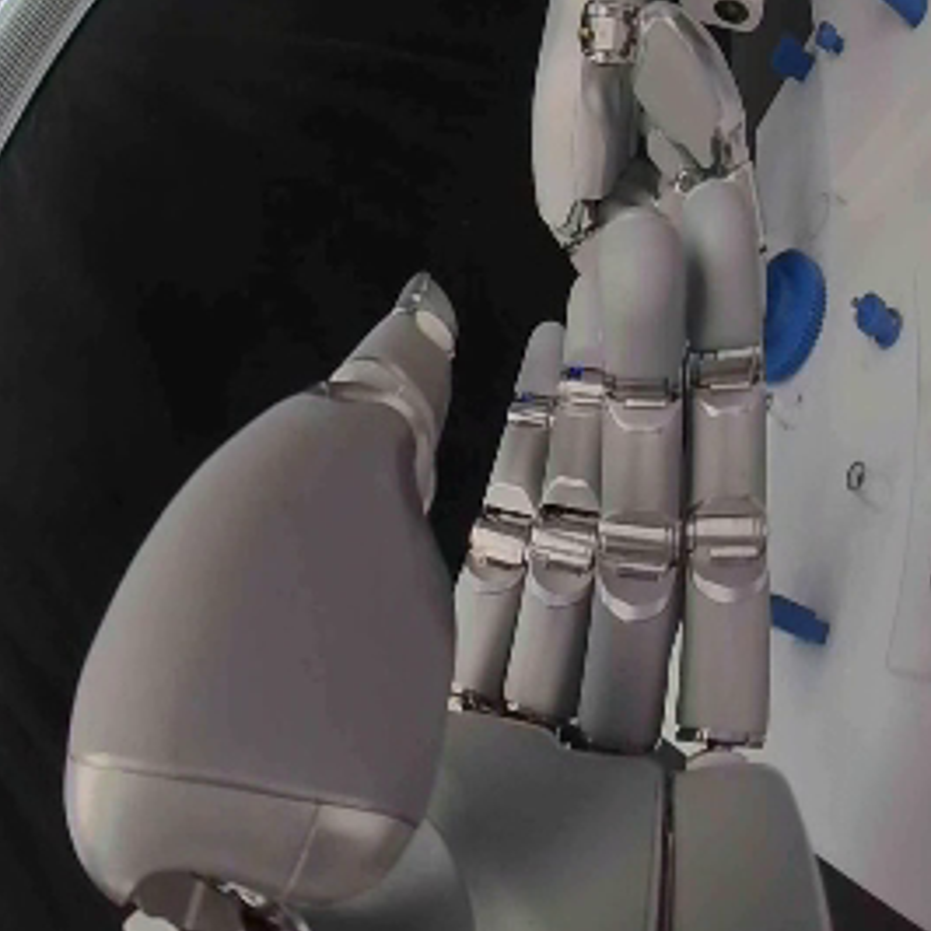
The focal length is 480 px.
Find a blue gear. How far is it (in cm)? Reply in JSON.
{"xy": [796, 299], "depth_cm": 19.4}
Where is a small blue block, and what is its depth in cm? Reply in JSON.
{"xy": [789, 61], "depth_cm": 22.8}
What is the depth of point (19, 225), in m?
0.795
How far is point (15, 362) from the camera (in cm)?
72.5
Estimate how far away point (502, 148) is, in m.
0.705
